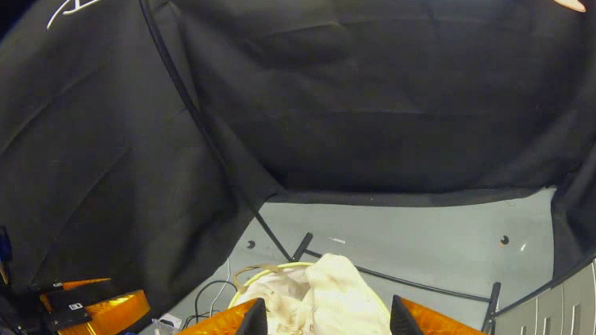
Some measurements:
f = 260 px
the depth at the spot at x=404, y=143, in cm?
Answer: 100.3 centimeters.
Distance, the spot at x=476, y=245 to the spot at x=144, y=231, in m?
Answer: 1.623 meters.
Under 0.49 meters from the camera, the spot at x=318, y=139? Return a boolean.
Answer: False
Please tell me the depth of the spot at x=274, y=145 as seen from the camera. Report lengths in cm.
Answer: 126.6 centimeters.
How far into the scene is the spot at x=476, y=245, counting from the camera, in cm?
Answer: 88.2 centimeters.
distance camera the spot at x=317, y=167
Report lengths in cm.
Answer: 128.0 centimeters.
